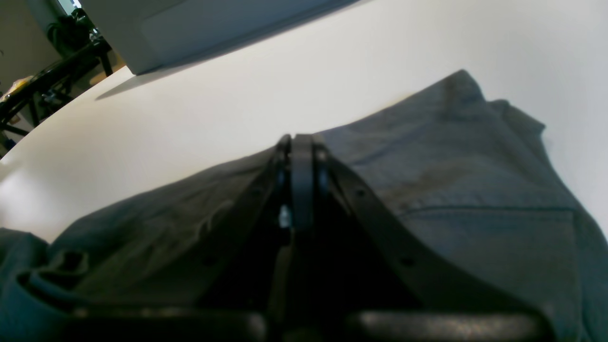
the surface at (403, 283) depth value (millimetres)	53
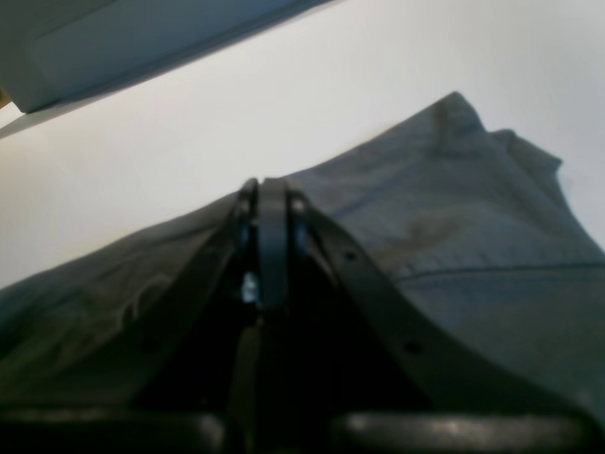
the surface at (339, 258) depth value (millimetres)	85
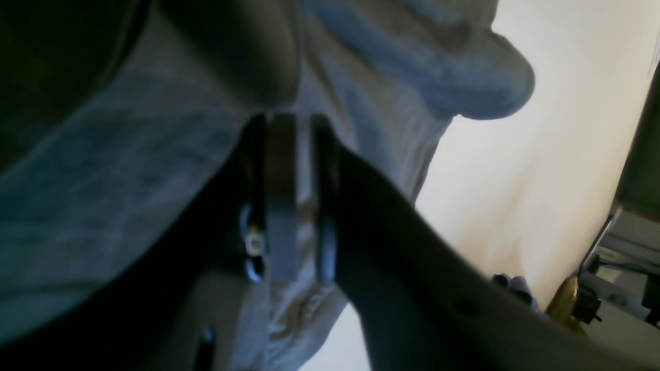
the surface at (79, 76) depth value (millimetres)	80
